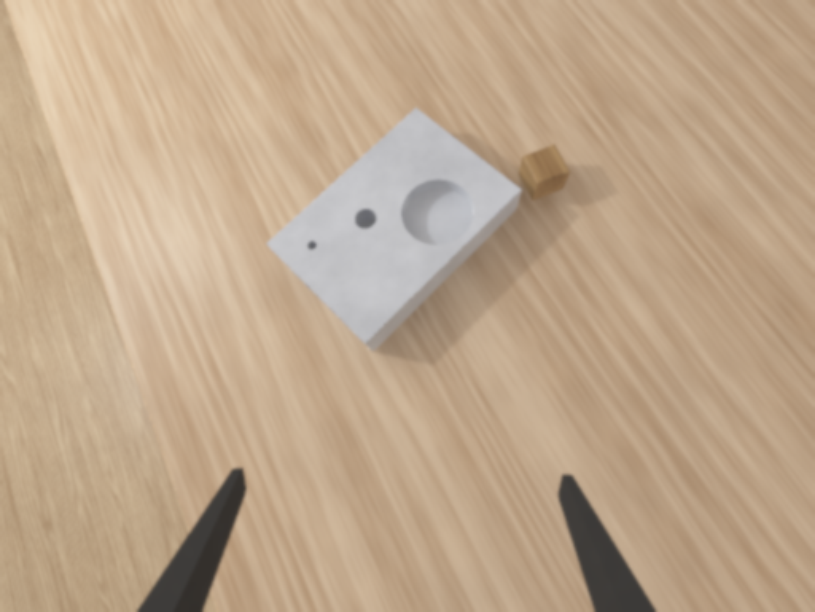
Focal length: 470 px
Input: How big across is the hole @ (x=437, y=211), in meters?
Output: 0.055 m.
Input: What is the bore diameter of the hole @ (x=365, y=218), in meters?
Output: 0.017 m.
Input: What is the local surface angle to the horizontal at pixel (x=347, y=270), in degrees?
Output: 0°.
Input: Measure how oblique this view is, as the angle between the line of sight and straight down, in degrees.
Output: 17°.
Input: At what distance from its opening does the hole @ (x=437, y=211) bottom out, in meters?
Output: 0.012 m.
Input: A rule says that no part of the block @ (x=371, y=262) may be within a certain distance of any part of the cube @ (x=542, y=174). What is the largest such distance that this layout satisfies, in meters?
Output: 0.014 m.
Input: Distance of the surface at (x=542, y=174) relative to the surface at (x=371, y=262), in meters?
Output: 0.146 m.
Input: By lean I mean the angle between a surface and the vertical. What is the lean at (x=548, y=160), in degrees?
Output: 90°.
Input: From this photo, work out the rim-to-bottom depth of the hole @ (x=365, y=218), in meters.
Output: 0.019 m.
